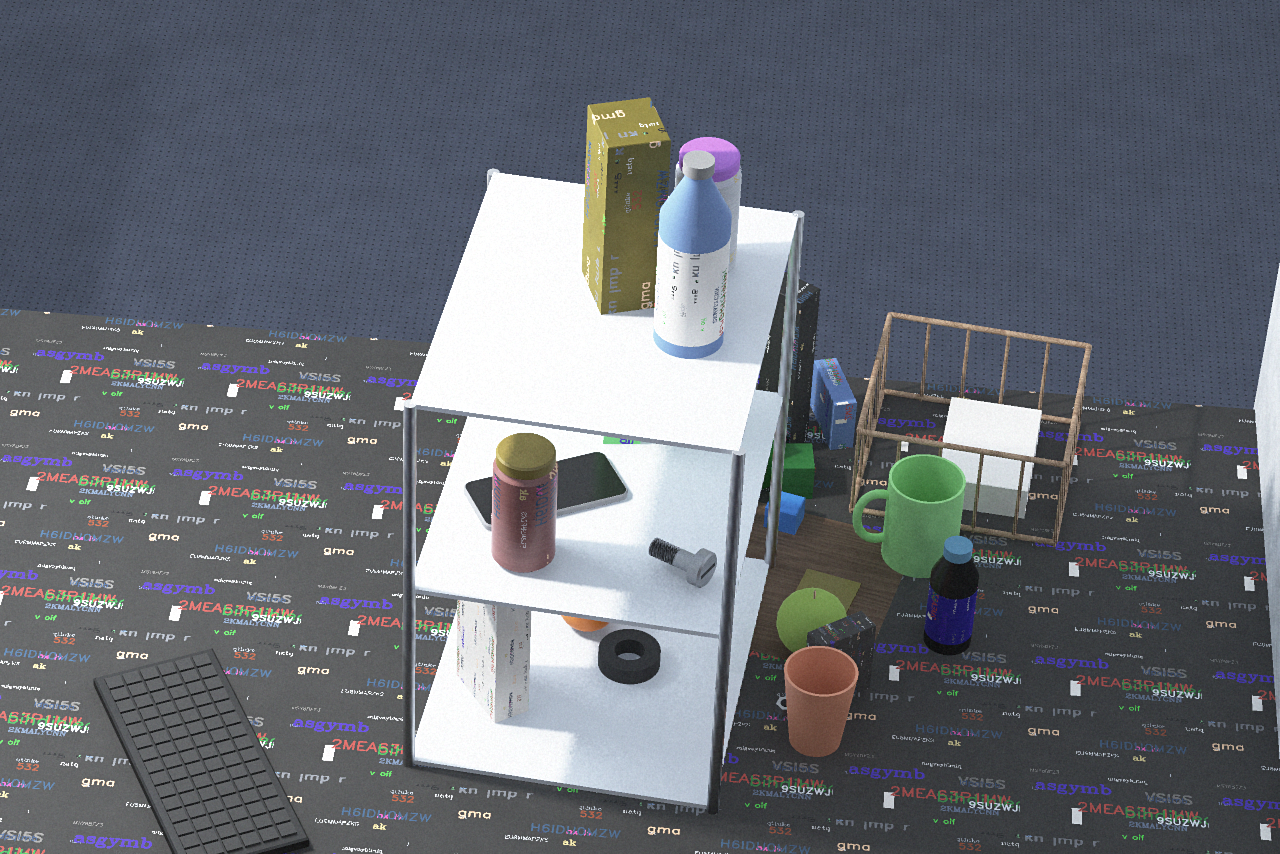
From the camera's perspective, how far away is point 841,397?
14.311 ft

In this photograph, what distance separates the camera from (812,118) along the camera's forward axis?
20.612ft

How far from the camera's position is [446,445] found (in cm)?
437.2

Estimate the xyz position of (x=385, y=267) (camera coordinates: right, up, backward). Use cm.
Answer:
(-38.8, 24.3, -592.6)

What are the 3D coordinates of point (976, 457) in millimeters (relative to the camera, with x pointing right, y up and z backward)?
(375, -34, -4330)

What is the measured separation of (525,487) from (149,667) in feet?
1.709

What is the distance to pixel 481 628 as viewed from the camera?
3.969 m

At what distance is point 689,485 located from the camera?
396.3cm

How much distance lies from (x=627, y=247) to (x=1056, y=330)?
7.271 ft

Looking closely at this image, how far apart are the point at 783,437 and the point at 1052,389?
67.22 inches

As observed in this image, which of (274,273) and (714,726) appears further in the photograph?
(274,273)

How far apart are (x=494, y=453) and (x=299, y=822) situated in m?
0.428

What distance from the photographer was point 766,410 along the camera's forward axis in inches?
159.94

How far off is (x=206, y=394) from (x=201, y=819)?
27.54 inches

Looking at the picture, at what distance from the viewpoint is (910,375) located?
5771mm

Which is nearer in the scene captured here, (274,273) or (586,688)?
(586,688)

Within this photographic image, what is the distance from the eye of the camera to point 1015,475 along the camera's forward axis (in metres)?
4.308

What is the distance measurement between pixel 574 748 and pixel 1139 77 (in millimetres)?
2735

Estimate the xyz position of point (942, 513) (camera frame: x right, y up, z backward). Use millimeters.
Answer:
(325, -93, -4175)

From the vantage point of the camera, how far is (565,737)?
4.004 meters
